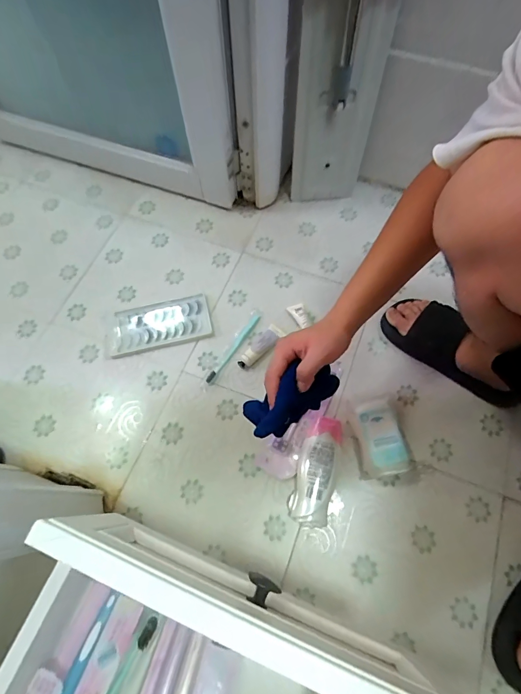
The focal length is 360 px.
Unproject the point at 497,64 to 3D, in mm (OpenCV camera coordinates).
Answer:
(382, -455, 581)

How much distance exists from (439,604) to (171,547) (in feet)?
1.44

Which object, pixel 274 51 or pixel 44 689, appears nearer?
pixel 44 689

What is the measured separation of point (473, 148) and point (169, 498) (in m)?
0.61

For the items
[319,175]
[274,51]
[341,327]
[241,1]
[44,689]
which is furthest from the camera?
[319,175]

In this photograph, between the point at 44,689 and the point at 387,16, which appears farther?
the point at 387,16

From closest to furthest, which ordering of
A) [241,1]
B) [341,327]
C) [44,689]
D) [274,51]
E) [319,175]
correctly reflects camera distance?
[44,689] < [341,327] < [241,1] < [274,51] < [319,175]

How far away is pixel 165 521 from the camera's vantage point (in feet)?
1.93

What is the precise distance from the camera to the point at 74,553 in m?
0.26

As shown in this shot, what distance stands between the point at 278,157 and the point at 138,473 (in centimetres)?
67.0

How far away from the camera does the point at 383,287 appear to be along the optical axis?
458mm

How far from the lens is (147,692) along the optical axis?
303 mm

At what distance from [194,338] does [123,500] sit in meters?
0.31

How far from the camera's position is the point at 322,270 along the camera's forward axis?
762 mm

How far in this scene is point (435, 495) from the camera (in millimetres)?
592

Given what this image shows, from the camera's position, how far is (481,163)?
27.3 centimetres

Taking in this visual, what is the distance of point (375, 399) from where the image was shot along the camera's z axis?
64.9cm

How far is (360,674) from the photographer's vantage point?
23.1cm

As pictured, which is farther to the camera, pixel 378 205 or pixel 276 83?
pixel 378 205

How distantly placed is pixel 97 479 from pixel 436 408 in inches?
23.93

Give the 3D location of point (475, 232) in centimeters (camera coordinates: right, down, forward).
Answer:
(16.4, -8.7, 27.6)

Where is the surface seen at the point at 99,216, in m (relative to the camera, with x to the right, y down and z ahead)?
(-0.365, -0.297, 0.820)

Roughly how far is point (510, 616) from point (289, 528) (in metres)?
0.33
